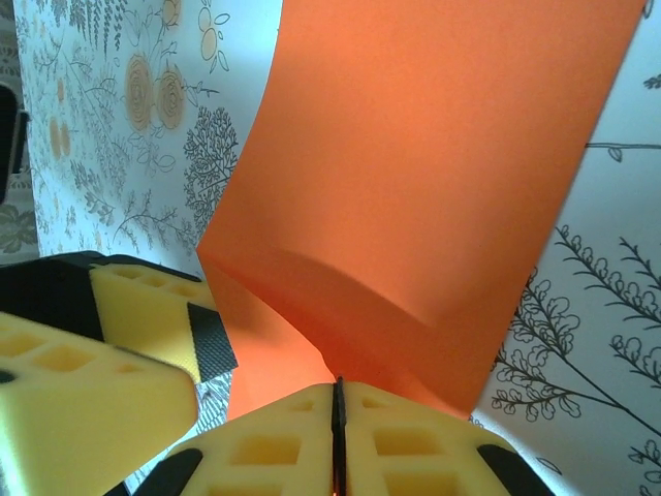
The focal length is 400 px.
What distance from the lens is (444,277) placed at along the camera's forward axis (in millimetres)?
96

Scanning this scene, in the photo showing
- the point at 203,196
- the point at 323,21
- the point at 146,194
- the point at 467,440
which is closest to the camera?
the point at 467,440

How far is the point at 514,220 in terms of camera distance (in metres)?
0.08

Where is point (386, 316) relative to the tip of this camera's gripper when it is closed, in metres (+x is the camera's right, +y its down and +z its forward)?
(0.013, -0.017, 0.015)

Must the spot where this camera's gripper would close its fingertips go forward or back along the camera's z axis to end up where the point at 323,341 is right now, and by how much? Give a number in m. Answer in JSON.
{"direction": "forward", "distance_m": 0.030}

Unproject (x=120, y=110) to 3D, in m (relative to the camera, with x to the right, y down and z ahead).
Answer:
(-0.127, -0.082, 0.238)

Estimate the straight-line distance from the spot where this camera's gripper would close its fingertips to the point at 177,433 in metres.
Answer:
0.04

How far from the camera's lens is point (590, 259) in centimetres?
7.4

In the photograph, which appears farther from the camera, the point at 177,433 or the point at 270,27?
the point at 270,27

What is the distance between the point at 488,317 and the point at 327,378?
54 mm

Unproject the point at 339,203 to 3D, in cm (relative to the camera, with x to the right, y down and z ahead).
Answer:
(0.2, -1.3, 11.6)

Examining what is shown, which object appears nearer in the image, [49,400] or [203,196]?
[49,400]

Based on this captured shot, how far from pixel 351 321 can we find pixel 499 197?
0.178ft

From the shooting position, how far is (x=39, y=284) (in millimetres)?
146

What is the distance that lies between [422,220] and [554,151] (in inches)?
1.26

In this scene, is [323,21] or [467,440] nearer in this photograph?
[467,440]

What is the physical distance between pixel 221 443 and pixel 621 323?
7.3 centimetres

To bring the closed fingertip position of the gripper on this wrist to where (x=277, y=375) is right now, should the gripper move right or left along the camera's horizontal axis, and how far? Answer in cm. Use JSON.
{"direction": "left", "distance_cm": 2.0}

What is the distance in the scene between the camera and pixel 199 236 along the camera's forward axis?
186 millimetres

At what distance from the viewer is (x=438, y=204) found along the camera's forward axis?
9.5 cm

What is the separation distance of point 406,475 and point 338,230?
0.07m

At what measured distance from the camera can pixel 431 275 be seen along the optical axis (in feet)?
0.32

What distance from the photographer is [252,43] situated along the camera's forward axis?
138 mm

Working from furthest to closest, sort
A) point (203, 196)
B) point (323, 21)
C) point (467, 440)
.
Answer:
point (203, 196), point (323, 21), point (467, 440)

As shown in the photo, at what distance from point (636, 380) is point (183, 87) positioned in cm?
18.8

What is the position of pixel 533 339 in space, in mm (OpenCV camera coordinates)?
(42, 19, 83)

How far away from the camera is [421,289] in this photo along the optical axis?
10.0 centimetres
